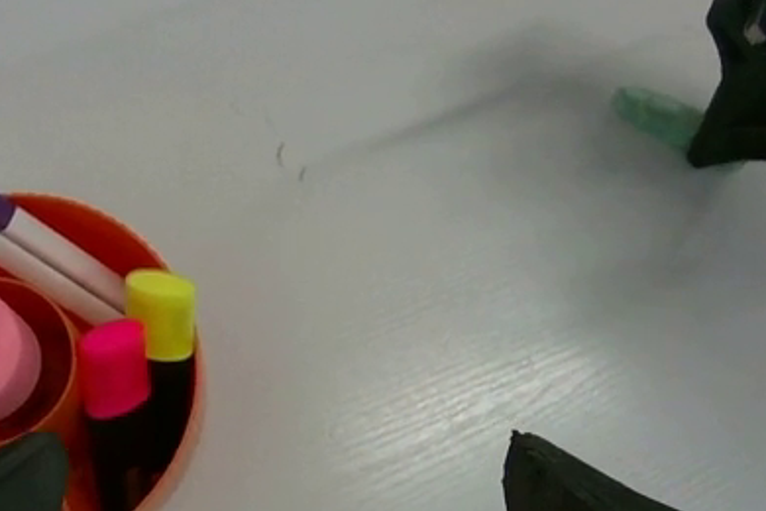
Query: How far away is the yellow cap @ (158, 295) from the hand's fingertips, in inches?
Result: roughly 5.7 inches
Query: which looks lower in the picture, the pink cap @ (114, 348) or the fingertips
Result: the fingertips
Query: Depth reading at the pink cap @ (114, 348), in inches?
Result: roughly 10.9 inches
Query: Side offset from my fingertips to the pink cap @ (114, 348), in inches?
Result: left by 2.5 inches
